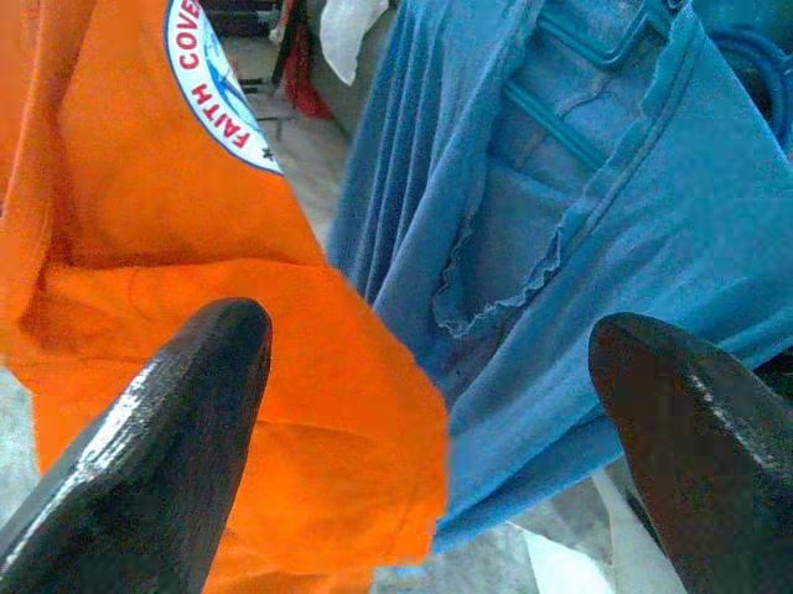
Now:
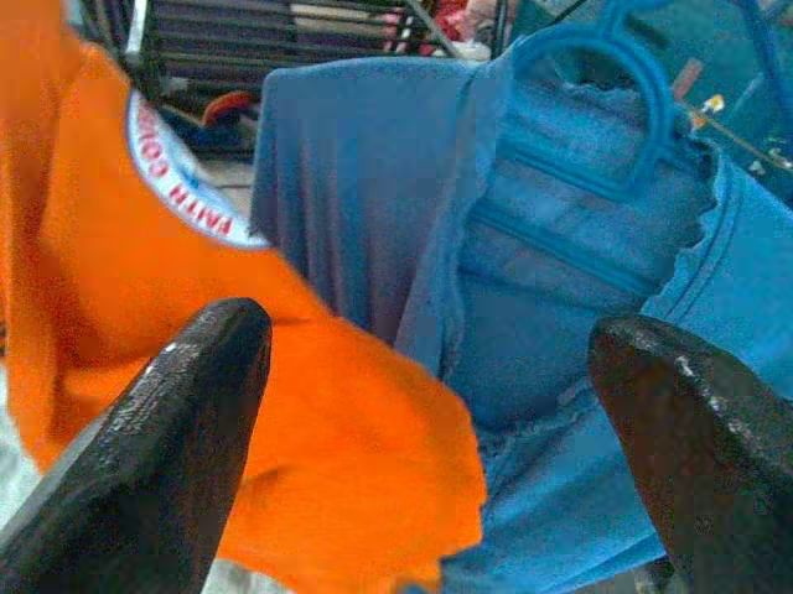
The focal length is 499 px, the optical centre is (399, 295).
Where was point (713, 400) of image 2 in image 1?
on the gripper
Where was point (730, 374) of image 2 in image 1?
on the gripper
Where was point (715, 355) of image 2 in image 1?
on the gripper
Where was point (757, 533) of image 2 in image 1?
on the gripper
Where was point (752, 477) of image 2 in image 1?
on the gripper
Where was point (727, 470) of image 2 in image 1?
on the gripper
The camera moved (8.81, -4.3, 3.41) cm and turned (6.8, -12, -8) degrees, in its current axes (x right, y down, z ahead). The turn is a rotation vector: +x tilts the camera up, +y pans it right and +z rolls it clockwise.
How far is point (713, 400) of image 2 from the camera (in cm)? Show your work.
Same point in image 1: it moves with the camera, so can't triangulate
Depth ~ 6.8 cm
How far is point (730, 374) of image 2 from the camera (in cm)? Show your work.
Same point in image 1: it moves with the camera, so can't triangulate
Depth ~ 7.3 cm
